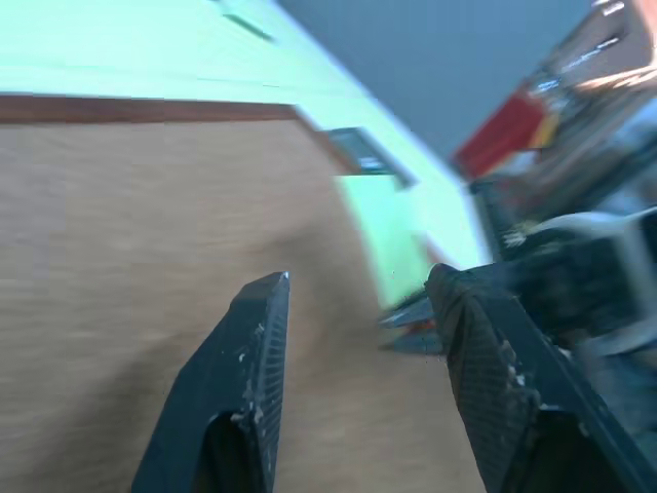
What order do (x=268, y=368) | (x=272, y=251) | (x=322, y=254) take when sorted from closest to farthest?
(x=268, y=368), (x=272, y=251), (x=322, y=254)

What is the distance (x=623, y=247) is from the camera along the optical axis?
15.3 cm

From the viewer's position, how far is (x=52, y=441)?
0.344 ft

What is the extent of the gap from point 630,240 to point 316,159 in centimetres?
22.9

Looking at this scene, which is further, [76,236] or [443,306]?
[76,236]

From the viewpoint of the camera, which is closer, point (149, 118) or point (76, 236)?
point (76, 236)

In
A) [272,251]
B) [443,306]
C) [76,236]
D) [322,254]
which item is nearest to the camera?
[443,306]

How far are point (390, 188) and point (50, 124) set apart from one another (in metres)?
0.176

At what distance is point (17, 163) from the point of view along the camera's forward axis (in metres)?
0.154

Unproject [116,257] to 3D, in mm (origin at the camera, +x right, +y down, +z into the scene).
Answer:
(-80, 3, 153)

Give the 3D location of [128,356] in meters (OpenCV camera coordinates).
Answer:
(-0.064, 0.035, 0.131)

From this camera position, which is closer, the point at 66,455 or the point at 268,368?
the point at 268,368

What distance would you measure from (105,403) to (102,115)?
147mm

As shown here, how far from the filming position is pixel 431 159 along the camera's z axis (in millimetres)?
678

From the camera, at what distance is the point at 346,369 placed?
18.8 centimetres

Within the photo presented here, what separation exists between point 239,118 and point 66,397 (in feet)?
0.740

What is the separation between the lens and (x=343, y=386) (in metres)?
0.181

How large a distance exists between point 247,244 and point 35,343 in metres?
0.103

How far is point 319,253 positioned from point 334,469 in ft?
0.394

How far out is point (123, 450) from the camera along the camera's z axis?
0.113 meters

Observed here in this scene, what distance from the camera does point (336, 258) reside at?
24.6 centimetres

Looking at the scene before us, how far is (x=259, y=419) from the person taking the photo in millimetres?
63

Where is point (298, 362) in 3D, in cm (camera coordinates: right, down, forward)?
(-1.2, 4.8, 17.4)
